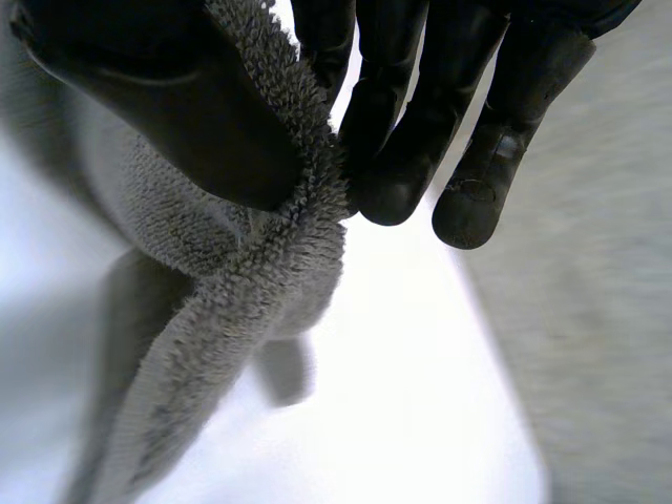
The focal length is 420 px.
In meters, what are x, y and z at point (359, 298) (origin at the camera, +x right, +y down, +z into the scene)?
(0.034, 0.063, 0.523)

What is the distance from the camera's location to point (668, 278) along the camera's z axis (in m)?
0.552

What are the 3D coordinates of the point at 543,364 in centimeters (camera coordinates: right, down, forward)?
(34.4, 18.9, 66.9)

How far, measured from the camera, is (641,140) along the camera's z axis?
21.65 inches

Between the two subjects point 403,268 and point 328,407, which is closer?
point 328,407

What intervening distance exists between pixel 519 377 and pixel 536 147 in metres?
0.379

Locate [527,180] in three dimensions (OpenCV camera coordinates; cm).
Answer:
(30.6, -10.7, 64.5)

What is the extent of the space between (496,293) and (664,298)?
0.740 feet

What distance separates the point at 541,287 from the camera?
0.655 m

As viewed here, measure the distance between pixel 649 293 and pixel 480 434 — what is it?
30.6 centimetres

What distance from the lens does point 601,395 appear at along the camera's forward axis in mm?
623

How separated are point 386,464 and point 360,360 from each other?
117 mm

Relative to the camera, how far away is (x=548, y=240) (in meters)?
0.639

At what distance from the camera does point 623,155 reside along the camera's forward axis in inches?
22.20

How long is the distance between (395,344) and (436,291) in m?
0.142

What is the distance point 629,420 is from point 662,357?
0.110m

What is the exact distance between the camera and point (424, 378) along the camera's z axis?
0.550m

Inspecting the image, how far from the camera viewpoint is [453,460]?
0.527m

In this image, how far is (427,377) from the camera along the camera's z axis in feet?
1.823

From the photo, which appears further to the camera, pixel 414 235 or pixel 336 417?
pixel 414 235

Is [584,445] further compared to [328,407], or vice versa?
[584,445]
